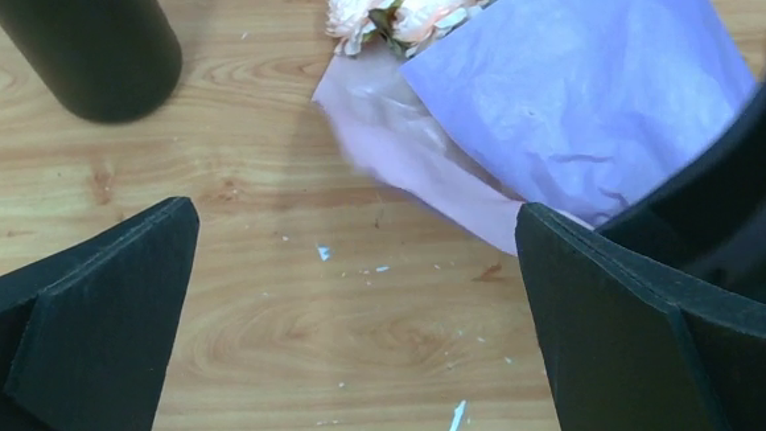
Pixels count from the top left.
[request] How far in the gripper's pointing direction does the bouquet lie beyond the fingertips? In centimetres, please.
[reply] 19.9cm
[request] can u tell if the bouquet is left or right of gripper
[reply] Right
